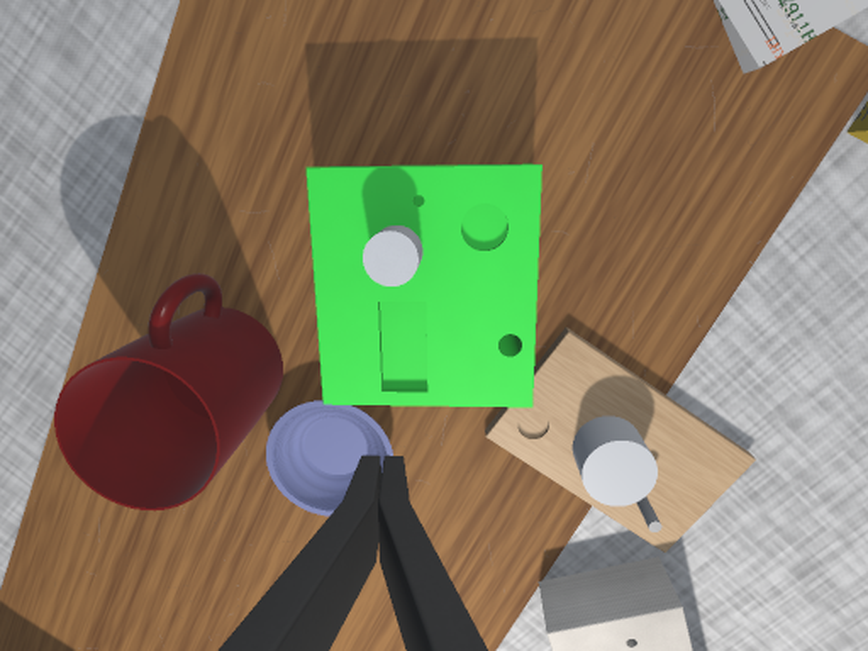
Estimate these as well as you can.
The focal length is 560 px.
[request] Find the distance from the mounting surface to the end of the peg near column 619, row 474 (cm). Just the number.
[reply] 3.2
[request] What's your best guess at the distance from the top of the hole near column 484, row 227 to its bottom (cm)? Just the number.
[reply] 0.4
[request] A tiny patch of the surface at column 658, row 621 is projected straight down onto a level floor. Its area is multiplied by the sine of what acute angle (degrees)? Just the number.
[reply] 88
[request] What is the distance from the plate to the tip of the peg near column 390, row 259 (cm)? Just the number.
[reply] 2.4
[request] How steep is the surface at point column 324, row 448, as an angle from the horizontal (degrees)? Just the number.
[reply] 0
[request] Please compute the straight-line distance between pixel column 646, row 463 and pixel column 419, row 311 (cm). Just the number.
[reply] 15.8
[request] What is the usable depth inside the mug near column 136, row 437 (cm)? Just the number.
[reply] 9.4
